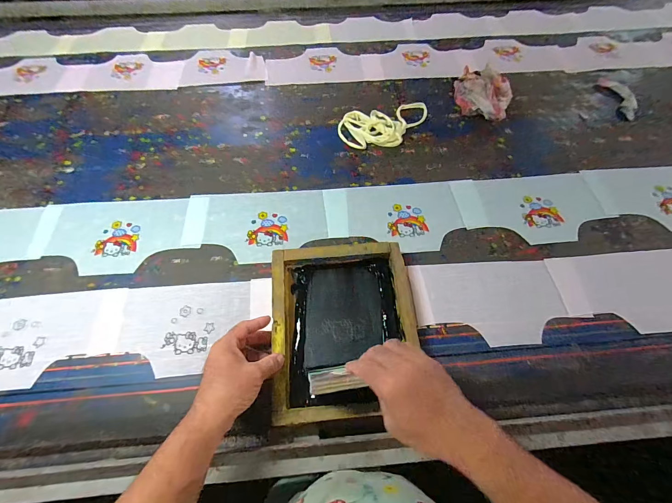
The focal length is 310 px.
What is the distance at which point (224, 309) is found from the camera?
0.539 m

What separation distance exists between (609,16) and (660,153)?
63.1 cm

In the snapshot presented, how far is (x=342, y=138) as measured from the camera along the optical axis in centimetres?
72.5

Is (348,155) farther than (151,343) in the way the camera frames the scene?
Yes

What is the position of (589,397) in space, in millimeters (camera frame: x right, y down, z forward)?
(398, 229, 487)

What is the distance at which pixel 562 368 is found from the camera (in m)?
0.510

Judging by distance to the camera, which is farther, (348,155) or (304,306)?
(348,155)

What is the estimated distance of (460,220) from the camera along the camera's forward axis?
2.051 feet

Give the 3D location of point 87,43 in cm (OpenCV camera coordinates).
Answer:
(-70.3, -58.9, 87.8)

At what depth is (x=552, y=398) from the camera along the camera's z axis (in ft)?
1.622

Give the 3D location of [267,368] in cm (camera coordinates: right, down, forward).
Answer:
(-9.3, 15.8, 41.9)

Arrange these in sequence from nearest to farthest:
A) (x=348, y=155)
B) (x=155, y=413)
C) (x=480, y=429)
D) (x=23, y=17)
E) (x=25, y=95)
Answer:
(x=480, y=429)
(x=155, y=413)
(x=348, y=155)
(x=25, y=95)
(x=23, y=17)

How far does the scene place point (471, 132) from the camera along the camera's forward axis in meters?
0.744

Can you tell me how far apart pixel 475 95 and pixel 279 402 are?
2.531 ft

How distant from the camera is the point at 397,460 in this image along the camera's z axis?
1.442 feet

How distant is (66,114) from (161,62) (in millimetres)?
273

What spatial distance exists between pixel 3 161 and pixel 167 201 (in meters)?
0.394

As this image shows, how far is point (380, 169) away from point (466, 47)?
555mm

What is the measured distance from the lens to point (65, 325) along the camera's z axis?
514mm

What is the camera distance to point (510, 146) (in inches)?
29.15

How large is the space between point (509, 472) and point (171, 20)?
140.5 cm

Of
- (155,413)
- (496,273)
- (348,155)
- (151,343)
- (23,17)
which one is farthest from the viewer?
(23,17)
